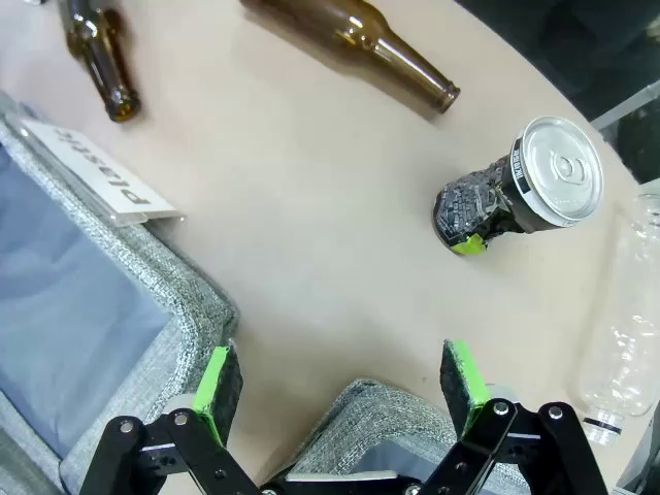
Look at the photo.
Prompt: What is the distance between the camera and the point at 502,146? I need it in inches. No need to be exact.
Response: Maybe 11 in.

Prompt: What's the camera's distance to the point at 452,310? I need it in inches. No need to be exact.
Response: 11 in from the camera.

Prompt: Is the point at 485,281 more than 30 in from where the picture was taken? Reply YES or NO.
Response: NO.

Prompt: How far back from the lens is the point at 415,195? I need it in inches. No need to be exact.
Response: 11 in from the camera.

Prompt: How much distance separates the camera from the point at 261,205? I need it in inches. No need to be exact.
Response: That's 10 in.

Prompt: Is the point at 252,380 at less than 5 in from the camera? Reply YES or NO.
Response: NO.

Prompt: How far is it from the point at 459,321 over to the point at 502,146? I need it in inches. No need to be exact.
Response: Somewhere around 6 in.

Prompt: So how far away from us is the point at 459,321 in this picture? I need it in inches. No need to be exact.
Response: Its depth is about 11 in.

